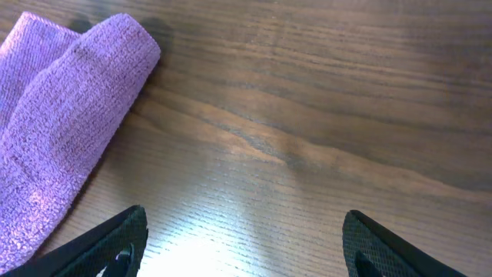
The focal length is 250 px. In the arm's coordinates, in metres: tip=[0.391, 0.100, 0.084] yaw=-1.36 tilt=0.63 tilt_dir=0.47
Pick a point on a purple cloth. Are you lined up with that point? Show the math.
Purple cloth: pixel (79, 95)
Going straight down, the gripper lands at: (266, 206)
Offset right in the image ≈ -0.142 m
Offset up in the image ≈ 0.083 m
Image right, in the arm's axes = (cos(yaw), sin(yaw)) = (cos(-1.36), sin(-1.36)) = (0.209, -0.978)
Image up, in the arm's axes = (-sin(yaw), cos(yaw)) = (0.978, 0.209)
Move = offset right × image right + offset up × image up = -0.142 × (0.209, -0.978) + 0.083 × (0.978, 0.209) = (0.051, 0.156) m
Goal = tip + move = (0.391, 0.100) + (0.051, 0.156) = (0.442, 0.256) m
Distance to move = √(0.051² + 0.156²) = 0.164 m
Lined up (within 0.02 m)? 0.164 ≥ 0.02, so no
